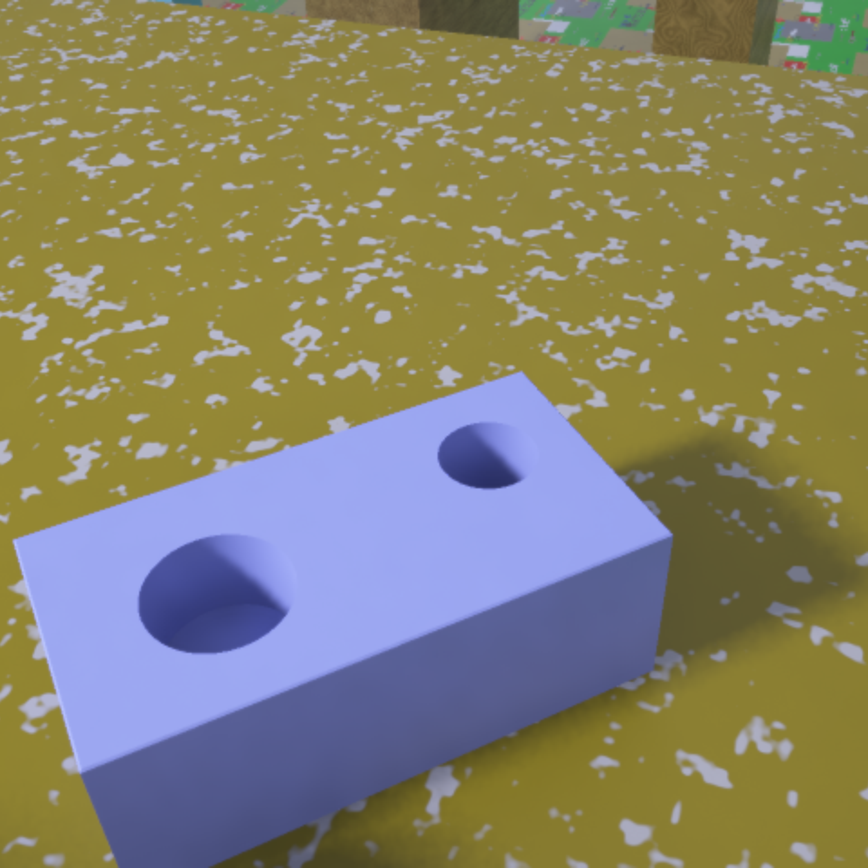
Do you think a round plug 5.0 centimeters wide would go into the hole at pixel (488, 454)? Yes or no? no
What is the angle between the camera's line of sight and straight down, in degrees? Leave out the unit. 50
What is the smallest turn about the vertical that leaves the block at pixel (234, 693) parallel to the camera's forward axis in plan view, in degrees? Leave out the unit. 66
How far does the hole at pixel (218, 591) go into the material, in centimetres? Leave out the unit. 2.4
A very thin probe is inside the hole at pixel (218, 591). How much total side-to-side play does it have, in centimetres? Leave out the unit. 3.5
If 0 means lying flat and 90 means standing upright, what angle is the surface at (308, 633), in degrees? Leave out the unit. 0
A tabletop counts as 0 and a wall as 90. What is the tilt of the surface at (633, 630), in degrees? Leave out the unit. 90
